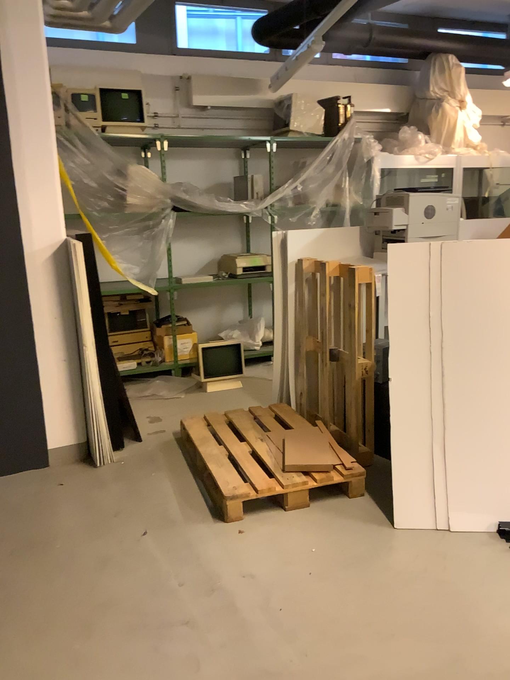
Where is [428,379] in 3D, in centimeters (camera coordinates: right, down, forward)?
(86, 23, 280)

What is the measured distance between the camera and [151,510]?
9.79ft

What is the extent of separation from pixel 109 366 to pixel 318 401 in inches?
56.7

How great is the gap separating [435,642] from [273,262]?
103 inches

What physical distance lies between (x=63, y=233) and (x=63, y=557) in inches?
70.7

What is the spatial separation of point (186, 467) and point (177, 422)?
669 mm

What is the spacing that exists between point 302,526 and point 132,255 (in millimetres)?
3030

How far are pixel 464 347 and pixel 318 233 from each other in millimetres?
1545

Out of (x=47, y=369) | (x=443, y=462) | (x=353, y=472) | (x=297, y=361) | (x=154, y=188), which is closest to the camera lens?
(x=443, y=462)

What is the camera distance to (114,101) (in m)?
4.77

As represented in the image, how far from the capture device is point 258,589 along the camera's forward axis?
2.32 meters

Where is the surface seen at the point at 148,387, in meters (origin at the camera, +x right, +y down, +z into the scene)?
(-0.92, 0.48, 4.93)

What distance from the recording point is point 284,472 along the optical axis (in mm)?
3049

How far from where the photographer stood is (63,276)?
339 centimetres

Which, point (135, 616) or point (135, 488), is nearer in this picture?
point (135, 616)

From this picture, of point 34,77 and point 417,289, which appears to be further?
point 34,77

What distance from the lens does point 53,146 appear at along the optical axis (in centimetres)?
323

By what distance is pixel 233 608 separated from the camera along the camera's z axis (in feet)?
7.30

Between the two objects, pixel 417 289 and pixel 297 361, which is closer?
pixel 417 289

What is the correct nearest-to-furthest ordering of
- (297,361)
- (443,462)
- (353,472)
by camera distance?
(443,462) → (353,472) → (297,361)

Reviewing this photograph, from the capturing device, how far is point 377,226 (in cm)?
386

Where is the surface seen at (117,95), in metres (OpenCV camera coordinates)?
(-1.16, -2.00, 4.78)

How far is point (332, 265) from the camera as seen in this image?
3576mm
